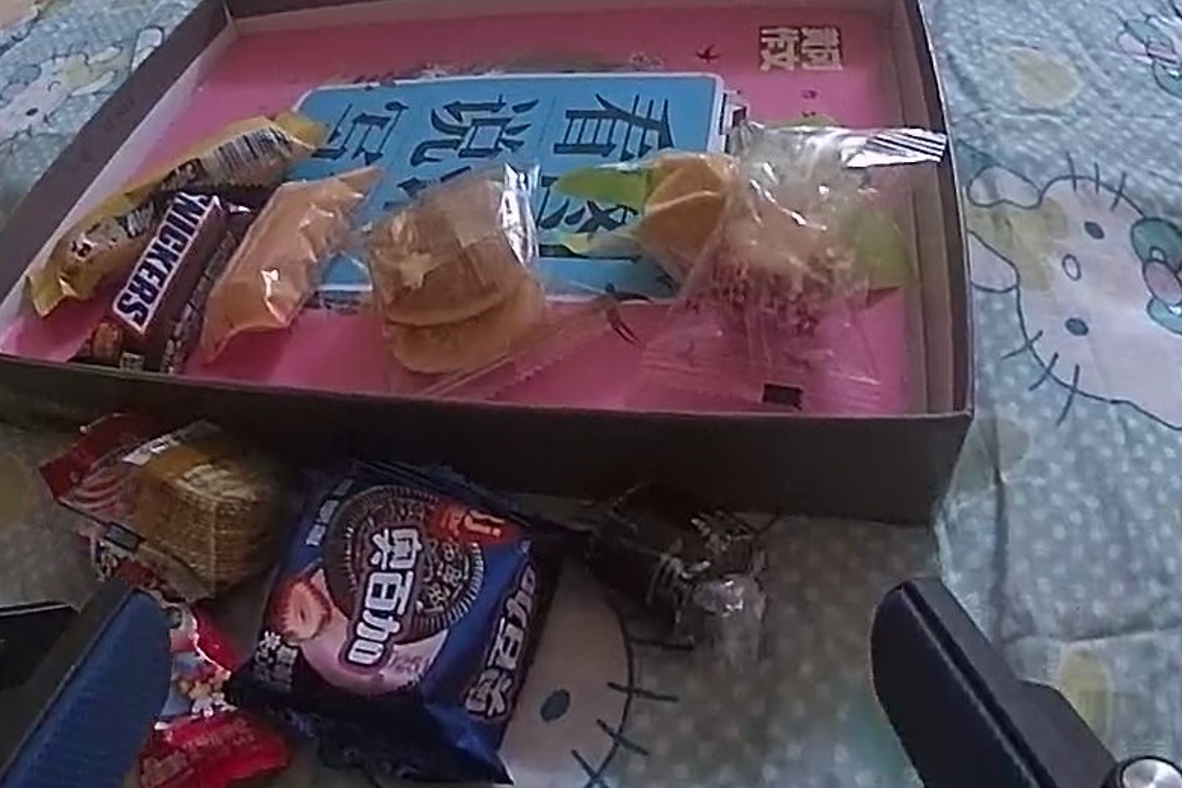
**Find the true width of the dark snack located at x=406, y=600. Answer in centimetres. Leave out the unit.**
5.7

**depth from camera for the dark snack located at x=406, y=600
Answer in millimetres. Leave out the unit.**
185

